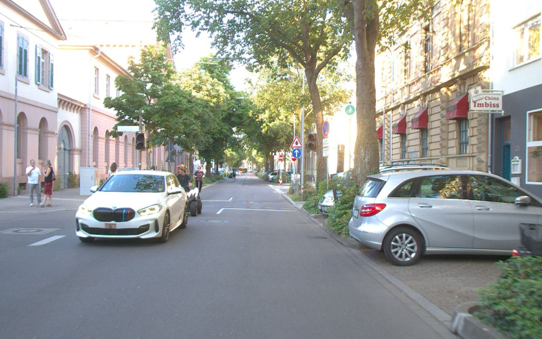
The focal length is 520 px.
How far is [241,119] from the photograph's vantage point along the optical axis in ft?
221

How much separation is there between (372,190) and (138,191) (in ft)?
17.3

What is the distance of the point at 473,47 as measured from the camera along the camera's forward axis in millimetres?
20210

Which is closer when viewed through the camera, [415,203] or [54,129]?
[415,203]

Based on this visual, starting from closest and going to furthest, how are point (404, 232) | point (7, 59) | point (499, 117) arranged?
point (404, 232) → point (499, 117) → point (7, 59)

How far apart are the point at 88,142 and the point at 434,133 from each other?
77.1 feet

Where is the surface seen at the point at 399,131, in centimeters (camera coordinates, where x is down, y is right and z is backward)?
(-203, 716, -2894)

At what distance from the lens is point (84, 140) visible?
118ft

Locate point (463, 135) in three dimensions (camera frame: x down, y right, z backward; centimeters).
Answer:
(-133, 800, -2160)

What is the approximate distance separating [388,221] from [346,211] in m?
3.53

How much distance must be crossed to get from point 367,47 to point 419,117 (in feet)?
44.8

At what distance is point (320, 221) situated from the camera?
16.7 m

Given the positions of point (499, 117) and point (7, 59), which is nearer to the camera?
point (499, 117)

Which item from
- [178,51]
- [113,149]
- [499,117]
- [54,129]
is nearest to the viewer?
[499,117]

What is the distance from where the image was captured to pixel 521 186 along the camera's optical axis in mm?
8919

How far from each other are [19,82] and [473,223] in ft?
76.1

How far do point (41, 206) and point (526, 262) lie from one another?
1905 cm

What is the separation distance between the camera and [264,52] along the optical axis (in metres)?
20.4

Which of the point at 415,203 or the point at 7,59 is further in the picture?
the point at 7,59

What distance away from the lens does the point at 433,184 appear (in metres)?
8.97

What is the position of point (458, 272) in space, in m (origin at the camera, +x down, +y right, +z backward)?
(1.53, 2.94, -8.13)

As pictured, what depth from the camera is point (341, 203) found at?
1288 cm

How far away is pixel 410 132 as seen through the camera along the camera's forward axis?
28350 mm
